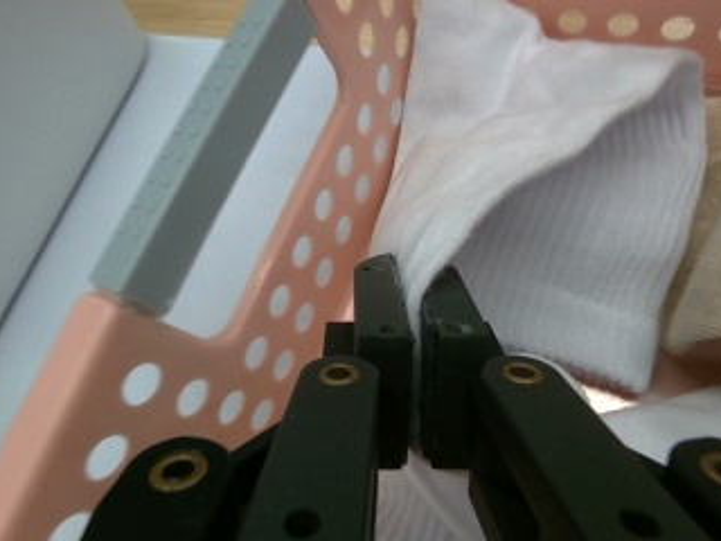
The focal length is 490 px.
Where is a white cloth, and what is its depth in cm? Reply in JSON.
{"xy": [544, 194], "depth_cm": 12.6}
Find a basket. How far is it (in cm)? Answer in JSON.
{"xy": [224, 377], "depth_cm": 12.0}
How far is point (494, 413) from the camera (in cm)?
6.6
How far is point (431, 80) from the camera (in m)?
0.165
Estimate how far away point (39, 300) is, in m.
0.211
